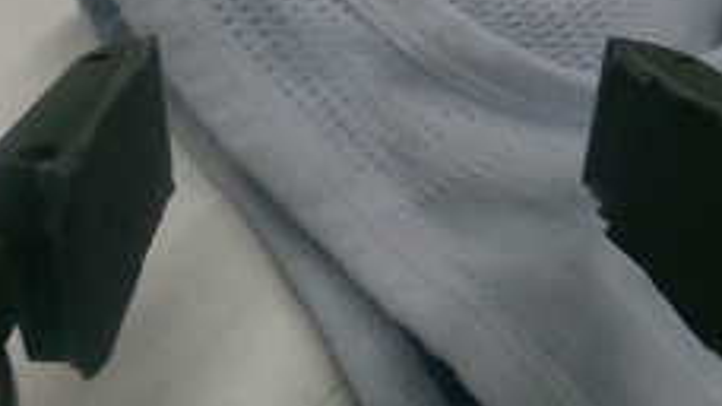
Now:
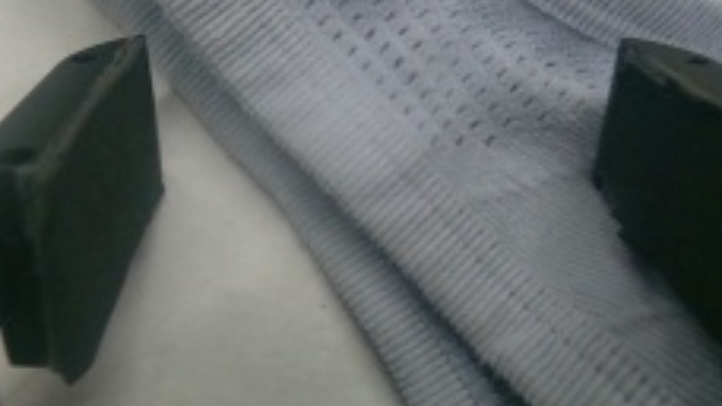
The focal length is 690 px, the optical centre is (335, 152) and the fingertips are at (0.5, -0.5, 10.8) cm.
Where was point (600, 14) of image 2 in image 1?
[478, 79]
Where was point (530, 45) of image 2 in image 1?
[430, 100]
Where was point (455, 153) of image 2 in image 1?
[374, 175]
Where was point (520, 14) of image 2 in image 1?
[422, 78]
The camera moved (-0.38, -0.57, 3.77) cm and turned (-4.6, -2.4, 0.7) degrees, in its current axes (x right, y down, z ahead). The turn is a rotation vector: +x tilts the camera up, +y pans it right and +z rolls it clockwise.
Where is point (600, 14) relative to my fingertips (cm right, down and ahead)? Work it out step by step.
In image 1: (478, 79)
Lens distortion: small
Corrected for the turn = (478, 79) rotated by (4.6, 2.4, -0.7) degrees = (509, 19)
Shift in x = 509 - 600 = -91 px
Pixels from centre = 509 - 335 = 174 px
Depth = (focal length * move right - pixels from centre * move ahead) / shift = (690 * (-0.38) - 174 * 3.77) / (-91) = (-262.2 - 655.98) / (-91) = -918.18 / (-91) = 10.1 cm
Right of the camera = (x - centre x) * depth / focal length = (600 - 335) * 10.1 / 690 = 3.9 cm
Down from the camera = (y - centre y) * depth / focal length = (14 - 152) * 10.1 / 690 = -2.0 cm
Offset = (right, down, depth) - fingertips = (3.9, -2.0, 10.1) - (0.5, -0.5, 10.8) = (3.4, -1.5, -0.7) cm
Is that point where the fingertips would close? maybe
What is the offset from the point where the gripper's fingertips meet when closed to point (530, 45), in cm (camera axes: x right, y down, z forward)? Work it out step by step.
In image 1: (430, 100)
Lens distortion: small
Corrected for the turn = (430, 100) rotated by (4.6, 2.4, -0.7) degrees = (460, 42)
Shift in x = 460 - 530 = -70 px
Pixels from centre = 460 - 335 = 125 px
Depth = (focal length * move right - pixels from centre * move ahead) / shift = (690 * (-0.38) - 125 * 3.77) / (-70) = (-262.2 - 471.25) / (-70) = -733.45 / (-70) = 10.5 cm
Right of the camera = (x - centre x) * depth / focal length = (530 - 335) * 10.5 / 690 = 3.0 cm
Down from the camera = (y - centre y) * depth / focal length = (45 - 152) * 10.5 / 690 = -1.6 cm
Offset = (right, down, depth) - fingertips = (3.0, -1.6, 10.5) - (0.5, -0.5, 10.8) = (2.5, -1.1, -0.3) cm
Is that point where the fingertips would close? maybe
